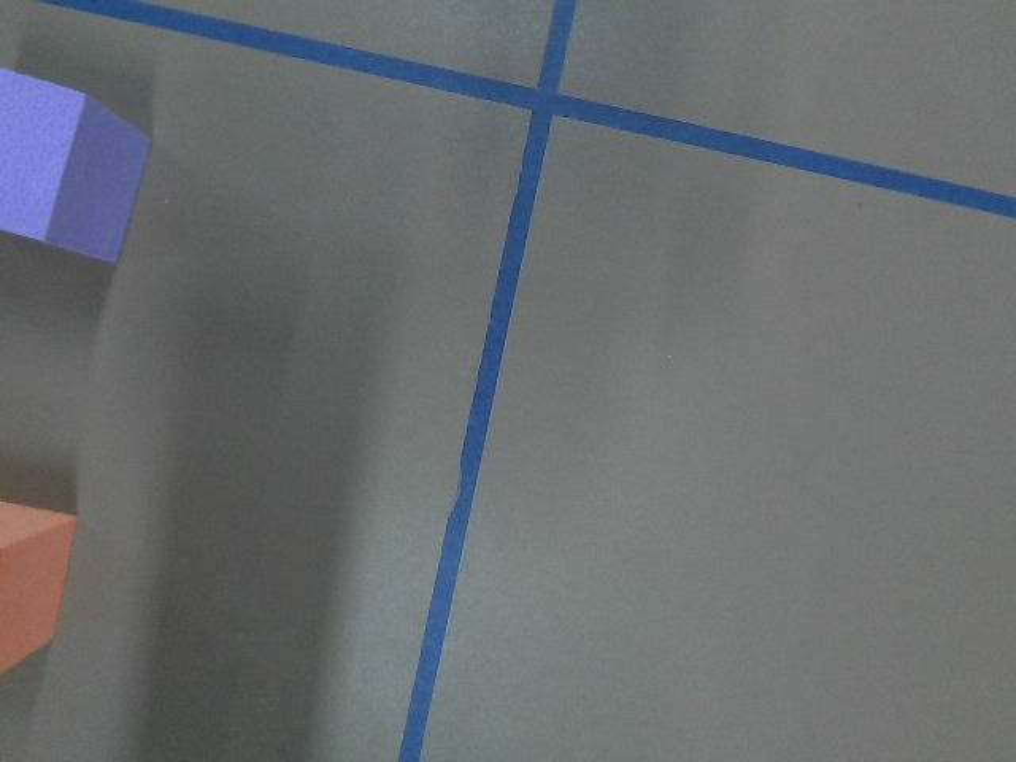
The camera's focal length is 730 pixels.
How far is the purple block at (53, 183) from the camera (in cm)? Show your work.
Real size ≈ 5.9 cm
Endpoints: (37, 239), (80, 93)
Size in pixels = sqrt((80 - 37)^2 + (239 - 93)^2) = 152 px
Distance = focal length * real size / size in pixels = 730 * 5.9 / 152 = 28.3 cm
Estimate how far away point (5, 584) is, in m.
0.300
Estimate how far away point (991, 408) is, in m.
0.372
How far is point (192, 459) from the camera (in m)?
0.350
